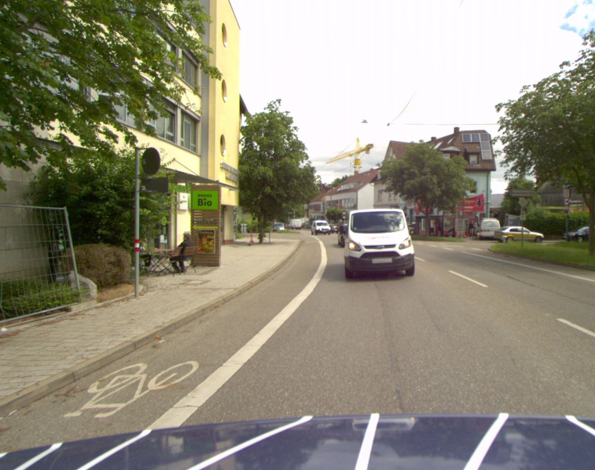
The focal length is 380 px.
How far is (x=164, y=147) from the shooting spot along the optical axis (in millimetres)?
17808

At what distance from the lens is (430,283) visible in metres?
9.76

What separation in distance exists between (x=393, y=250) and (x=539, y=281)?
13.9 ft

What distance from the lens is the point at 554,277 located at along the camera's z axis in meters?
10.2

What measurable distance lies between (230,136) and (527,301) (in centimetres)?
2126

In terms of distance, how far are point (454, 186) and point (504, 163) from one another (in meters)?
13.4

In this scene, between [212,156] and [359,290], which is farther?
[212,156]

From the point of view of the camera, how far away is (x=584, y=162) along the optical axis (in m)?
11.3

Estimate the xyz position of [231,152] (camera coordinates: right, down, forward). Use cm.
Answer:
(-386, -522, 2523)

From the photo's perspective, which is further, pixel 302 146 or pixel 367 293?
pixel 302 146

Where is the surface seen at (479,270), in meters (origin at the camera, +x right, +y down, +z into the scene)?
(6.15, 1.21, 11.87)

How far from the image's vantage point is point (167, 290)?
35.3ft

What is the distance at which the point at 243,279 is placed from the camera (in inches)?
490

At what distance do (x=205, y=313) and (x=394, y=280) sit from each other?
5199 mm

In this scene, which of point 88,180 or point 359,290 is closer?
point 359,290

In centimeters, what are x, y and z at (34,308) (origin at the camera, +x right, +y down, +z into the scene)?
(-443, 127, 785)

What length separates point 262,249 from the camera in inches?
971

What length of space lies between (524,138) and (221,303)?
42.4 ft

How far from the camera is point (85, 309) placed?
8.29 metres

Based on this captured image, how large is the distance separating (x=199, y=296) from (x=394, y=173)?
27.4 m

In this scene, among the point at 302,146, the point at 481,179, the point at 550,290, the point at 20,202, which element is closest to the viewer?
the point at 550,290

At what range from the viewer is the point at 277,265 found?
1551 cm

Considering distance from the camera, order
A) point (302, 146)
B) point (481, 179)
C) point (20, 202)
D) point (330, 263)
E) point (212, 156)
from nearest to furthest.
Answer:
point (20, 202) → point (330, 263) → point (212, 156) → point (302, 146) → point (481, 179)
